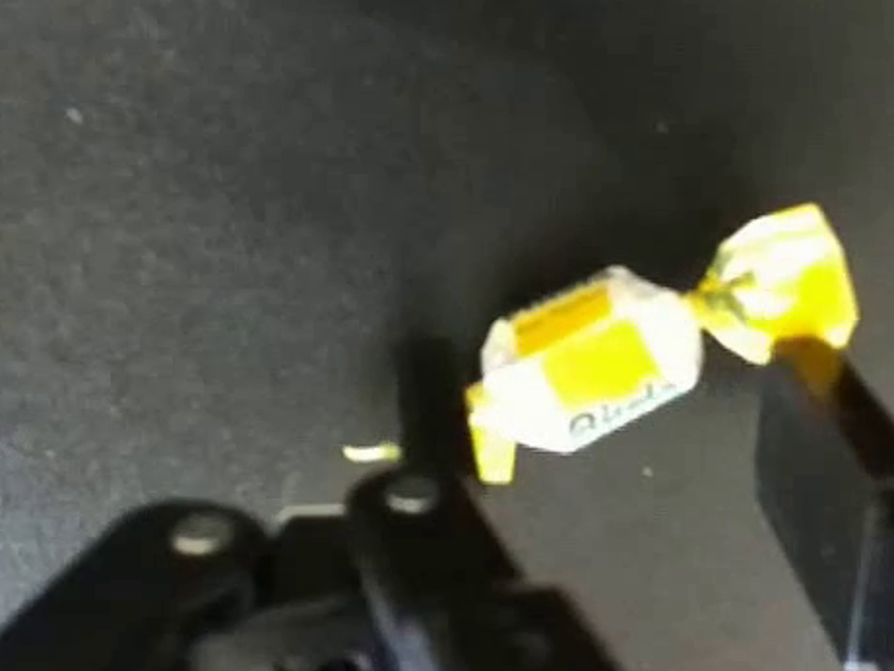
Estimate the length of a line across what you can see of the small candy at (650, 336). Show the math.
Physical span ~ 1.7 cm
Edges: (622, 267), (675, 398)
Apparent span = sqrt((675 - 622)**2 + (398 - 267)**2) = 141 px
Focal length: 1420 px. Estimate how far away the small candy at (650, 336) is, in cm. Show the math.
Depth = focal length * physical span / apparent span = 1420 * 1.7 / 141 = 17.1 cm
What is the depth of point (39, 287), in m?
0.177
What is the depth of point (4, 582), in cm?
19.6
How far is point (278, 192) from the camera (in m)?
0.172
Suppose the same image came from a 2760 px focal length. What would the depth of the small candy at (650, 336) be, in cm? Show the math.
Depth = focal length * physical span / apparent span = 2760 * 1.7 / 141 = 33.3 cm
